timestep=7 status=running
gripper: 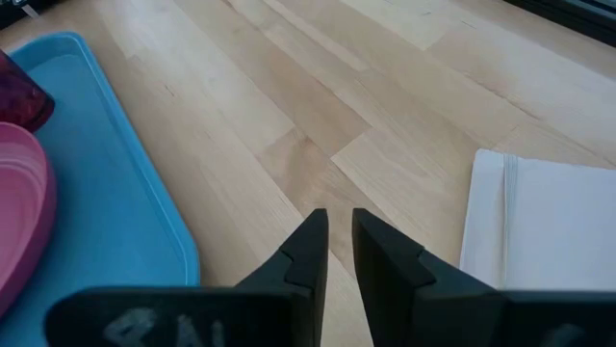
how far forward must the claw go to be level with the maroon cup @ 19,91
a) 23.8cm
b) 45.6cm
a
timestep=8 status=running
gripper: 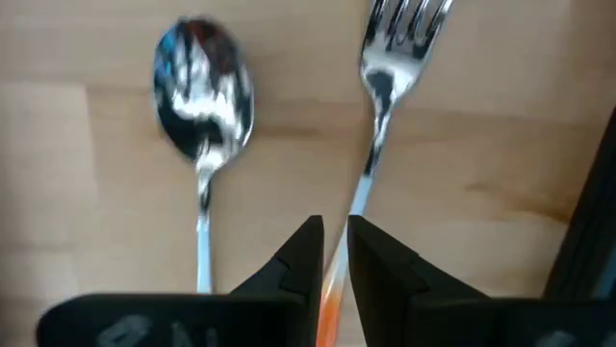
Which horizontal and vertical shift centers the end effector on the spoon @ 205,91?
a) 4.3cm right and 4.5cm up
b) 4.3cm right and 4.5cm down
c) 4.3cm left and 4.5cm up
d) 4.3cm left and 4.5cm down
c
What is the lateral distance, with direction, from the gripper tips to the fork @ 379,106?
1.7cm right
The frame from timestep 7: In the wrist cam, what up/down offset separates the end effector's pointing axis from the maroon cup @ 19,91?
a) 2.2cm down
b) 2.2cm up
b
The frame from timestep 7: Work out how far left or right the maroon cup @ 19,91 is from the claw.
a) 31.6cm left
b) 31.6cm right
a
